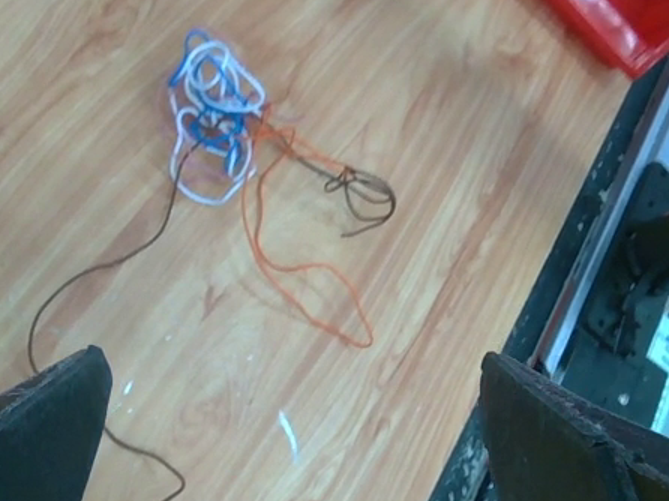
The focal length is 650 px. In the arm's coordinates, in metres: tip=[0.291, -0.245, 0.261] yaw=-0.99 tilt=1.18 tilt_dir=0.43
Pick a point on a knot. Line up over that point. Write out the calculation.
Knot: pixel (212, 111)
Spot straight below the gripper: (137, 421)
Offset right in the picture ≈ 0.028 m
Offset up in the picture ≈ 0.194 m
Picture right, in the arm's axes = (cos(yaw), sin(yaw)) = (cos(-0.99), sin(-0.99)) = (0.549, -0.836)
Picture up, in the arm's axes = (-sin(yaw), cos(yaw)) = (0.836, 0.549)
Move = offset right × picture right + offset up × picture up = 0.028 × (0.549, -0.836) + 0.194 × (0.836, 0.549) = (0.178, 0.083) m
Goal = tip + move = (0.291, -0.245) + (0.178, 0.083) = (0.469, -0.162) m
Length of the move = √(0.178² + 0.083²) = 0.196 m
Lined up before the move (within 0.02 m)? 0.196 ≥ 0.02, so no
